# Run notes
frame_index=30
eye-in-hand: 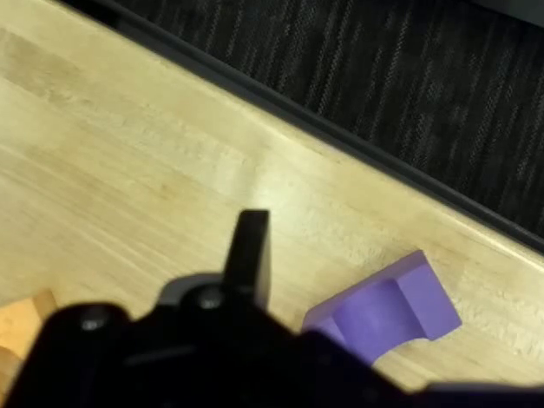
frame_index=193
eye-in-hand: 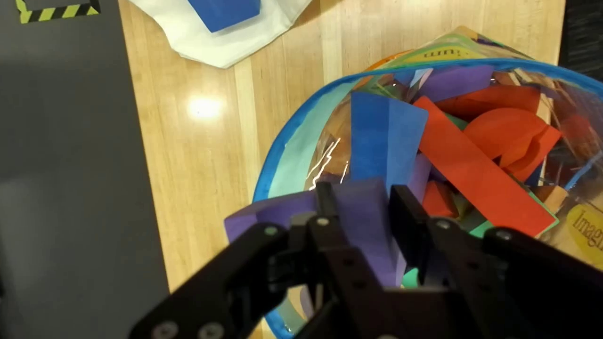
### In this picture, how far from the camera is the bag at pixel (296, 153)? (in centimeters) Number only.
27.8

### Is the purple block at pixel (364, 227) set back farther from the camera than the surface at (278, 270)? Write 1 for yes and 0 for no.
1

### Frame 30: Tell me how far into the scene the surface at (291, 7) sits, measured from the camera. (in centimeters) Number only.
133.2

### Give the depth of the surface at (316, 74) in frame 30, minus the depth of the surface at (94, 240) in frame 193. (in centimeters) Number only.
-66.7

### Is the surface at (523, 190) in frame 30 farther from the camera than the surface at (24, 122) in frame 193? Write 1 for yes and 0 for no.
0

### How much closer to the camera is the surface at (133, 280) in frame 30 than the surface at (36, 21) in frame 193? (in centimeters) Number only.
133.2

